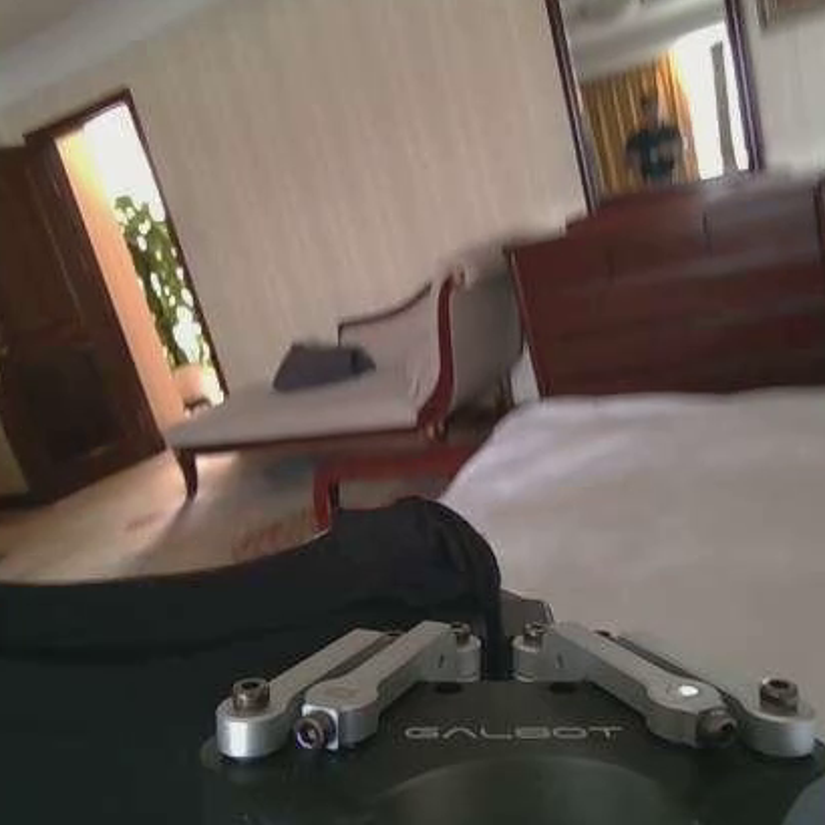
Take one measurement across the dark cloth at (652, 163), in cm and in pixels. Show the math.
Physical size: about 20.0 cm
Edges: (652, 129), (652, 182)
Apparent size = 182 - 129 = 53 px
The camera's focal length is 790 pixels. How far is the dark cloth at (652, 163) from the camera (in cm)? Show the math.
Distance from the camera = focal length * physical size / apparent size = 790 * 20.0 / 53 = 298.1 cm
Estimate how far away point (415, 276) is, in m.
3.835
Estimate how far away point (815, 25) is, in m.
2.771
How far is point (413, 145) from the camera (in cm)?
360.3
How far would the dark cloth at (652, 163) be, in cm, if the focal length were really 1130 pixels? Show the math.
Distance from the camera = focal length * physical size / apparent size = 1130 * 20.0 / 53 = 426.4 cm
